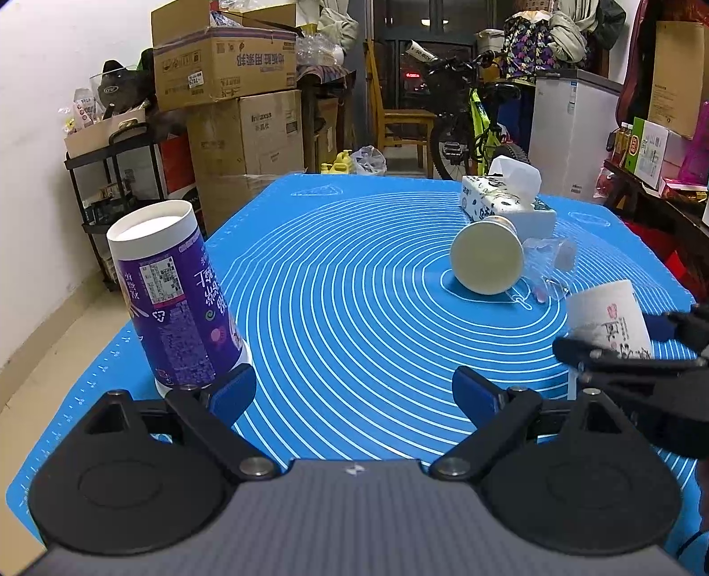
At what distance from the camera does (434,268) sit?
342 millimetres

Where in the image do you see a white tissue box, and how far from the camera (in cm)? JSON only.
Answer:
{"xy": [508, 198], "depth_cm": 37.3}

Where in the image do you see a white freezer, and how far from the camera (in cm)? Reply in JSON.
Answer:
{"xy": [575, 127], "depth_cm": 109.4}

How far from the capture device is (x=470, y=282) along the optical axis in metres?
0.298

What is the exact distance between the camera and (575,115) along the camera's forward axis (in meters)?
1.063

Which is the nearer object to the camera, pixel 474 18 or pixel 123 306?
pixel 123 306

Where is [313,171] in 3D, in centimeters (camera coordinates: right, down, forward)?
(-19.3, -55.1, 150.8)

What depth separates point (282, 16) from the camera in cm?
93.3

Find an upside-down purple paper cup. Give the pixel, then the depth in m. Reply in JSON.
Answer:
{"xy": [175, 294], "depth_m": 0.164}

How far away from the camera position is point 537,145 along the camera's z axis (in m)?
1.566

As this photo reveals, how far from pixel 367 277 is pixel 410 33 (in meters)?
3.127

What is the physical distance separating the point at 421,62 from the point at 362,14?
112.1 centimetres

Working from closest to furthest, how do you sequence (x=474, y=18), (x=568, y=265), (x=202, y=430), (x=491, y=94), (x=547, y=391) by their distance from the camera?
(x=202, y=430)
(x=547, y=391)
(x=568, y=265)
(x=491, y=94)
(x=474, y=18)

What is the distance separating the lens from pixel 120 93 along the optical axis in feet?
2.405

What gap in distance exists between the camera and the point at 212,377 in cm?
19.7

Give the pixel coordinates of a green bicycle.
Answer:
(481, 127)

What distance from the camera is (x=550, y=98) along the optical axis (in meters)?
1.299

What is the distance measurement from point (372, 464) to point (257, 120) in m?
1.068

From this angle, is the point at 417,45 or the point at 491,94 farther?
the point at 417,45

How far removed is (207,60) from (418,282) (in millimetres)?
847

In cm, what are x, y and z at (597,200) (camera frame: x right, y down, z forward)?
(102.0, -36.9, 109.5)
